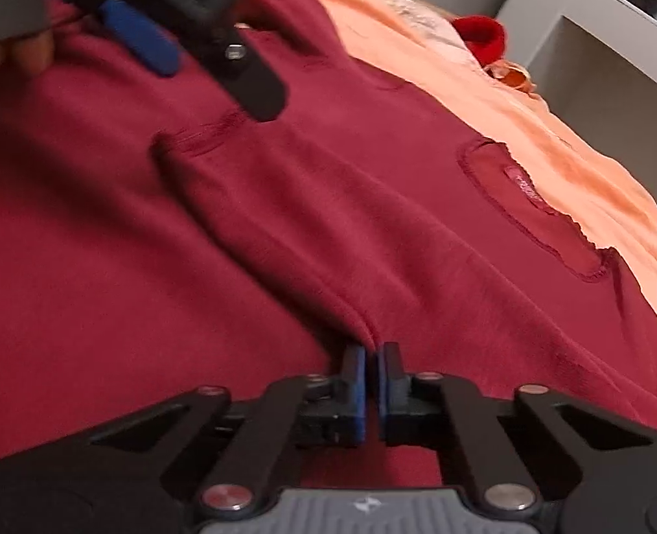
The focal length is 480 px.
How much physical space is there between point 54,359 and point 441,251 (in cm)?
16.5

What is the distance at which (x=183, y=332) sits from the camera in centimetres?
12.9

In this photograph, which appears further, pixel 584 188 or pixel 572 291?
pixel 584 188

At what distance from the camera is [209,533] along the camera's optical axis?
5.4 centimetres

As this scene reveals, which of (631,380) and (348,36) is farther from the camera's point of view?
(348,36)

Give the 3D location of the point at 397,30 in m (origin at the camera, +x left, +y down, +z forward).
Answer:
(-0.089, -0.321, 0.593)

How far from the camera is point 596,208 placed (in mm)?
423

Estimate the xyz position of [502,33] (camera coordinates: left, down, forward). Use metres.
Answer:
(-0.480, -0.655, 1.172)

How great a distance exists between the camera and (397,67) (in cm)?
48.8

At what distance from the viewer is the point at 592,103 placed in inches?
77.60

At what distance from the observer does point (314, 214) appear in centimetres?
20.6

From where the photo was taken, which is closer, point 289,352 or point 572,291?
point 289,352

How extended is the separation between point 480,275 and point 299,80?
0.21 m

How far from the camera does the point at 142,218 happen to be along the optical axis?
0.472 ft

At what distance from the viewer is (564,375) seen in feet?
0.56

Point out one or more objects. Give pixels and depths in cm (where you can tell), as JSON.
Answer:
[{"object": "folded sleeve", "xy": [299, 239]}, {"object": "cuff", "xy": [202, 135], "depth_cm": 22.0}]

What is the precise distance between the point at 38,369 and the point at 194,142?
5.19 inches

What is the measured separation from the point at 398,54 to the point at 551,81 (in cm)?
173.9
